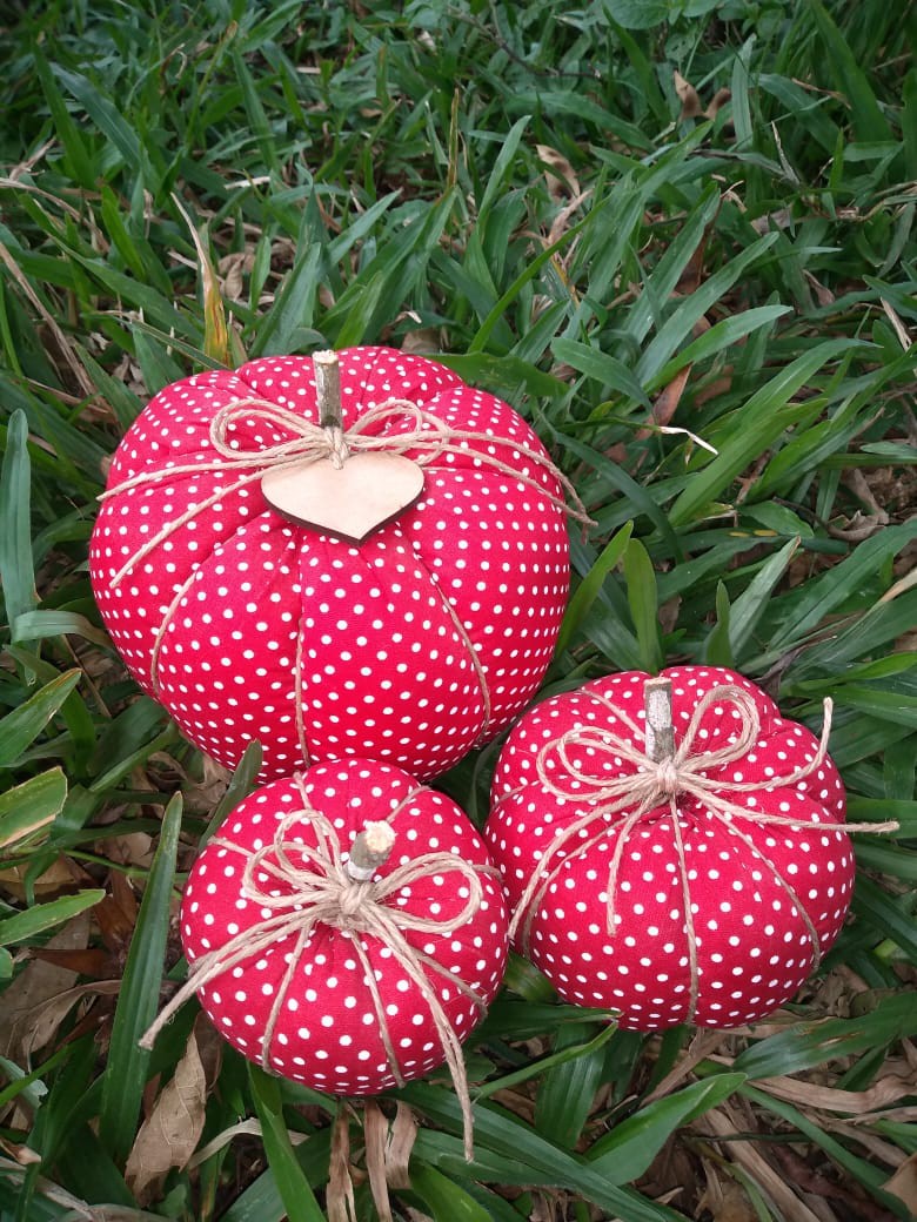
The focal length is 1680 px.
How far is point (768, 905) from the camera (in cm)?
58.4
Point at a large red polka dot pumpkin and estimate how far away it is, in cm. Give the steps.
Location: (328, 592)
Endpoints: (93, 542), (562, 592)
Size in pixels = sqrt((562 - 93)**2 + (592 - 542)**2) = 472 px
Real size ~ 17.7 cm
Distance = focal length * real size / size in pixels = 1680 * 17.7 / 472 = 63.0 cm
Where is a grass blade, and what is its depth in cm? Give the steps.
Location: (140, 999)
Endpoints: (114, 1156), (176, 793)
Size in pixels = sqrt((176 - 114)**2 + (1156 - 793)**2) = 368 px
Real size ~ 13.3 cm
Distance = focal length * real size / size in pixels = 1680 * 13.3 / 368 = 60.7 cm
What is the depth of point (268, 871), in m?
0.575
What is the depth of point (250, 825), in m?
0.591
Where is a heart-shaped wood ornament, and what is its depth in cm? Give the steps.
Location: (345, 492)
Endpoints: (265, 497), (422, 487)
Size in pixels = sqrt((422 - 265)**2 + (497 - 487)**2) = 157 px
Real size ~ 5.8 cm
Distance = focal length * real size / size in pixels = 1680 * 5.8 / 157 = 62.1 cm
